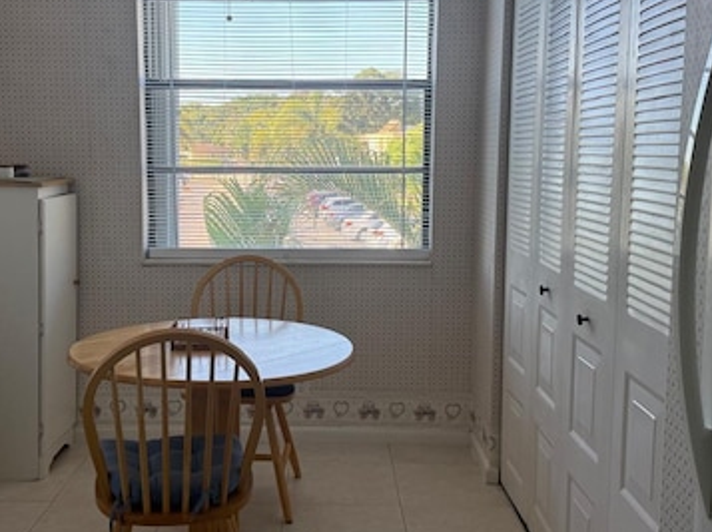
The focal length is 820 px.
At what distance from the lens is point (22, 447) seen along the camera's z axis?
3.41 m

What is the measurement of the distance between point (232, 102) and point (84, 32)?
0.74 meters

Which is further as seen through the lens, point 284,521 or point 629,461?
point 284,521

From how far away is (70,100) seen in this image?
3762 millimetres

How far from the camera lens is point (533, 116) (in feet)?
9.93

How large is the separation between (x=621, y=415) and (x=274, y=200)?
2211 mm

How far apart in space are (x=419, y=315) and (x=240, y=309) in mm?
883

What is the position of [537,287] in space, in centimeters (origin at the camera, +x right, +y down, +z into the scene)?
(64, 8, 293)

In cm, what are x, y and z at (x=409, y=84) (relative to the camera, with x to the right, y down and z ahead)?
(25, -86, 388)

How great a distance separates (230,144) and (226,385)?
1.92m

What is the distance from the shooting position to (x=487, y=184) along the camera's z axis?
364cm

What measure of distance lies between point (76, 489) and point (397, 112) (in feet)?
7.27

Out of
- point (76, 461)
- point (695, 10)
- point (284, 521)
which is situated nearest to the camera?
point (695, 10)

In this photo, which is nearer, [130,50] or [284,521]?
[284,521]

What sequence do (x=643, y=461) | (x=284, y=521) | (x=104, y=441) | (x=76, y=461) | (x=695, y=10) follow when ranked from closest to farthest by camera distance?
(x=695, y=10), (x=643, y=461), (x=104, y=441), (x=284, y=521), (x=76, y=461)

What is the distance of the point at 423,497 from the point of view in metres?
3.39

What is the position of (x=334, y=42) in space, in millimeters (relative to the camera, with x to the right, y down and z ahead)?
(-106, -1057, 3851)

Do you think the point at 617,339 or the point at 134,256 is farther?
the point at 134,256

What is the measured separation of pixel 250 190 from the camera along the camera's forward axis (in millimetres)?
3907

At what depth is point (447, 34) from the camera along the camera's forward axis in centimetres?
380

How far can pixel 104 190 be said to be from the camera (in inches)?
150

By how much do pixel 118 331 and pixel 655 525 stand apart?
1.92m

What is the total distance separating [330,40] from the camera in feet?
12.6
